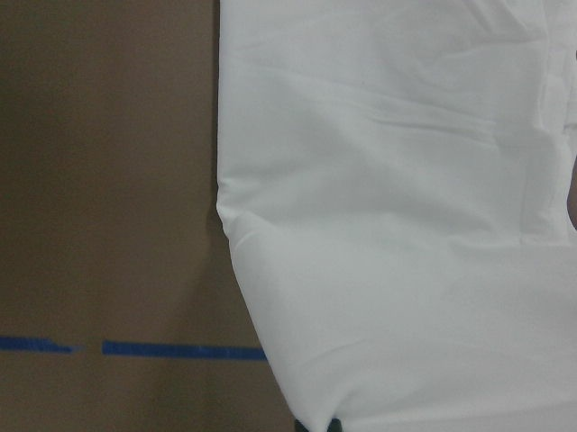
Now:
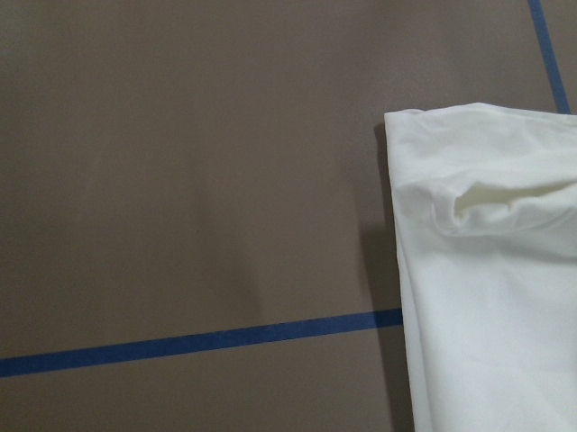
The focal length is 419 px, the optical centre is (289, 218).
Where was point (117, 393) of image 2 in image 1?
out of view
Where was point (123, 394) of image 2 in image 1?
out of view
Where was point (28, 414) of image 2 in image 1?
out of view
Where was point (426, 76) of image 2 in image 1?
out of view
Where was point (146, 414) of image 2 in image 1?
out of view
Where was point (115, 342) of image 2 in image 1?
out of view
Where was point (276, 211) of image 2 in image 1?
out of view
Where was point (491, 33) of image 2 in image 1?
out of view
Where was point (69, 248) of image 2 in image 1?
out of view
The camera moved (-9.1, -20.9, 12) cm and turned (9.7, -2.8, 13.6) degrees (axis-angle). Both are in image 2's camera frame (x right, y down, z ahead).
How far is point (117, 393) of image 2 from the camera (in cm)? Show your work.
Same point in image 1: out of view, so can't triangulate
Depth by eye ≈ 23.3 cm
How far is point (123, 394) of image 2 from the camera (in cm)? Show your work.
Same point in image 1: out of view, so can't triangulate
Depth by eye ≈ 23.4 cm
